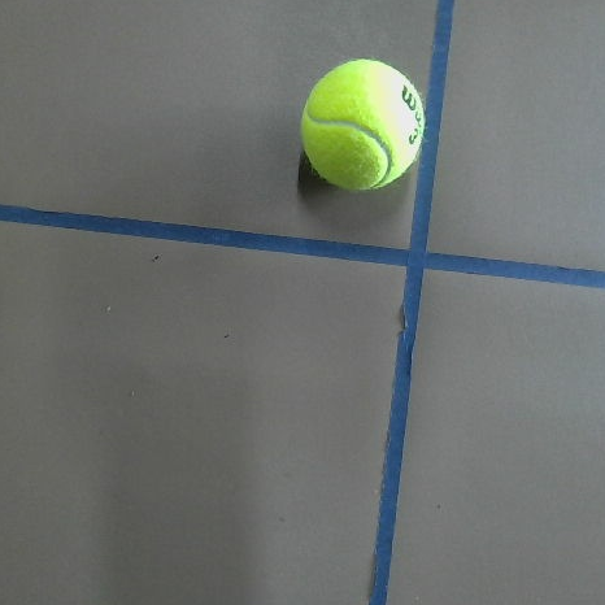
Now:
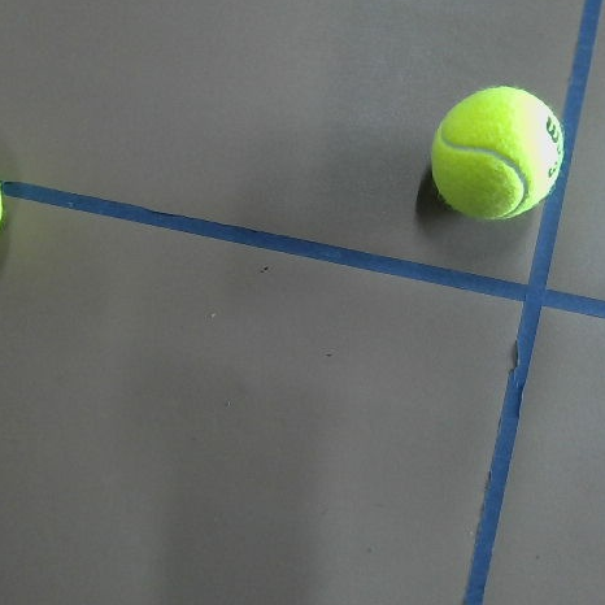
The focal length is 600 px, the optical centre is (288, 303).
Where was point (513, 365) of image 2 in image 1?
[401, 328]
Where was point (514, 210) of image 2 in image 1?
[383, 179]
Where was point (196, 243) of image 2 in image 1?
[85, 238]
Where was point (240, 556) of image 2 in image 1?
[159, 539]
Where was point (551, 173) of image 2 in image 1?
[412, 140]
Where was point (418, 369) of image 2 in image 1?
[313, 341]
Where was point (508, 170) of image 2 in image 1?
[369, 140]
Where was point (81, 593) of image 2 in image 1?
[5, 595]
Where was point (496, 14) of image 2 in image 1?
out of view
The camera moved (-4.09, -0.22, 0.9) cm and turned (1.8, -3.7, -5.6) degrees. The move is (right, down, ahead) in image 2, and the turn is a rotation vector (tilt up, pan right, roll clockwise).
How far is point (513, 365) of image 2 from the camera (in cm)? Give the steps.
Match in image 1: (401, 328)
Lens distortion: small
Without the rotation = (401, 328) rotated by (-1.8, 3.7, 5.6) degrees = (438, 360)
Shift in x = 438 − 513 = -75 px
Pixels from centre = 438 − 288 = 150 px
Depth = (focal length × move right − pixels from centre × move ahead) / shift = (600 × (-4.09) − 150 × 0.9) / (-75) = (-2454 − 135) / (-75) = -2589 / (-75) = 34.5 cm
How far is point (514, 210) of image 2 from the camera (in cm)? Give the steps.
Match in image 1: (383, 179)
Lens distortion: small
Without the rotation = (383, 179) rotated by (-1.8, 3.7, 5.6) degrees = (433, 209)
Shift in x = 433 − 514 = -81 px
Pixels from centre = 433 − 288 = 145 px
Depth = (focal length × move right − pixels from centre × move ahead) / shift = (600 × (-4.09) − 145 × 0.9) / (-81) = (-2454 − 130.5) / (-81) = -2584.5 / (-81) = 31.9 cm
